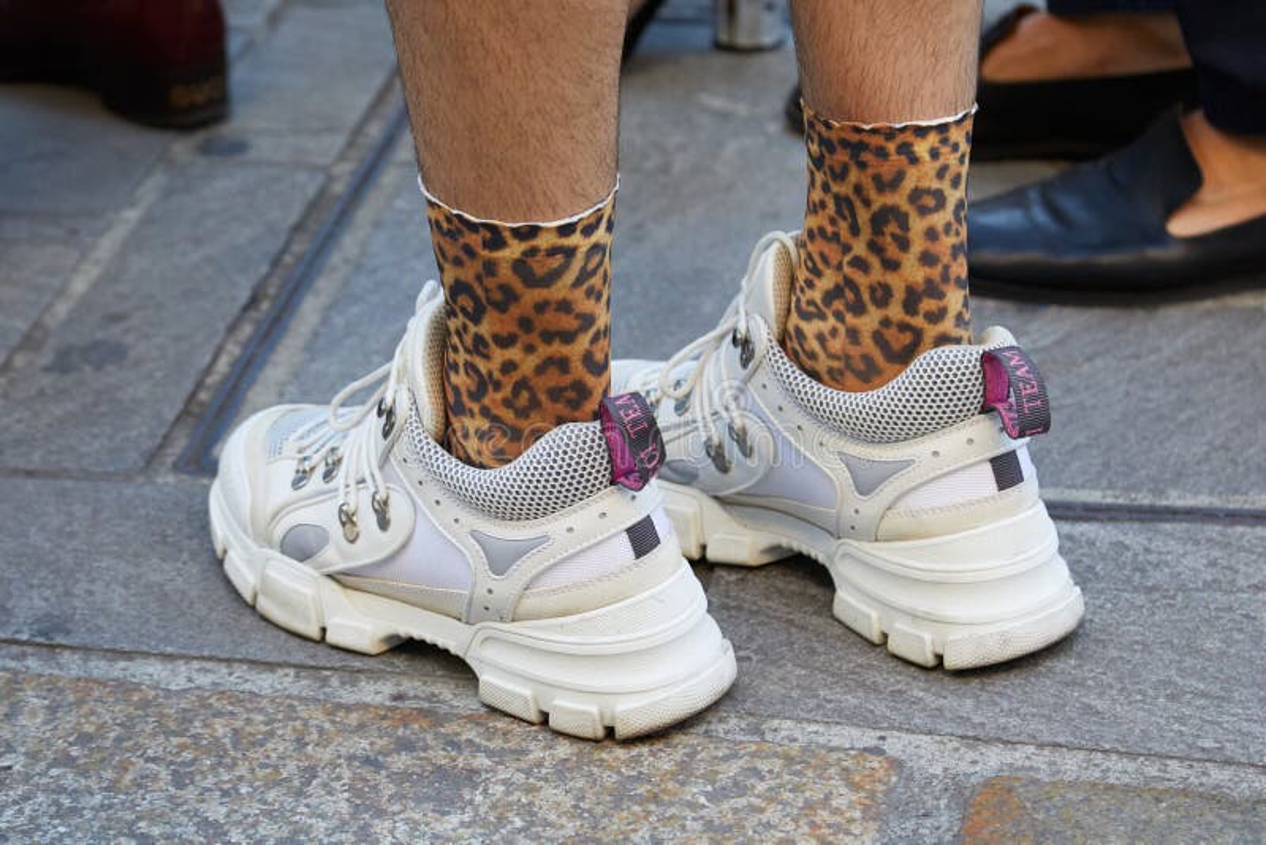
Input: Edge to edge, how wide is the leopard print sock @ 879,250?
Output: 0.08 m
